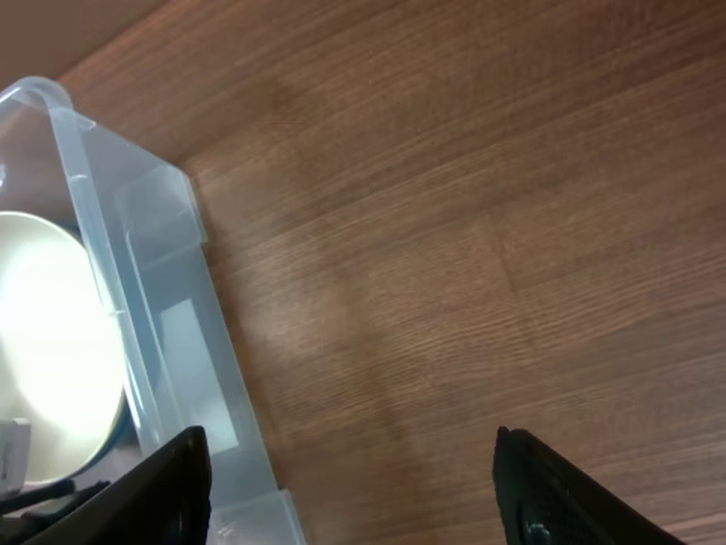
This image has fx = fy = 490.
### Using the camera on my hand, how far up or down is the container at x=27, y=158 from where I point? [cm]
up by 0.6

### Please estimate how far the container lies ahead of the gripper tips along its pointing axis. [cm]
24.9

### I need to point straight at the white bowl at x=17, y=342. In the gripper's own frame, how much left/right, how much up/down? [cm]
left by 28.9 / down by 15.0

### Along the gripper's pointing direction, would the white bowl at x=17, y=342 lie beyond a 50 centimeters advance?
no

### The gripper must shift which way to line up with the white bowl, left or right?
left

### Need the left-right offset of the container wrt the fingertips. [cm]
left by 22.3

